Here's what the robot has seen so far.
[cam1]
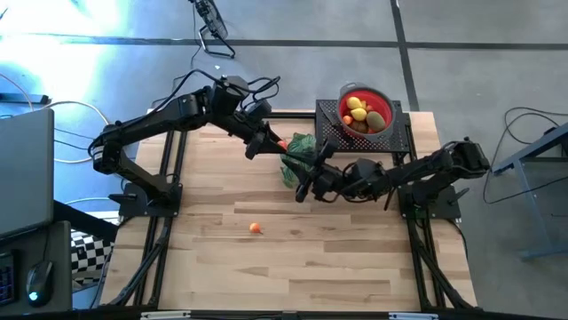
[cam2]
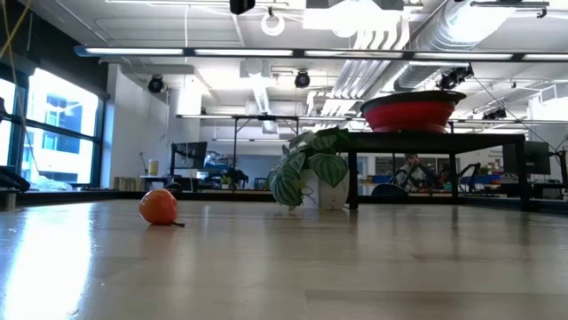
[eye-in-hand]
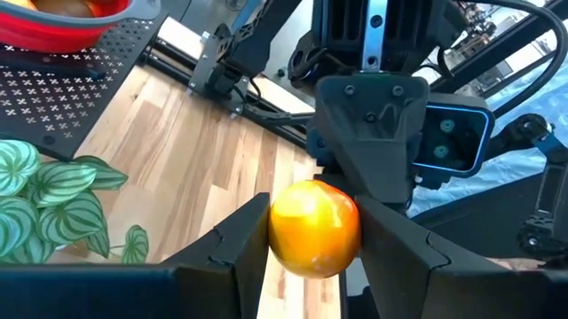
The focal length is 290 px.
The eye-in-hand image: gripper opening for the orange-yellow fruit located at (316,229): 29 millimetres
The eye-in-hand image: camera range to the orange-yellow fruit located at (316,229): 85 millimetres
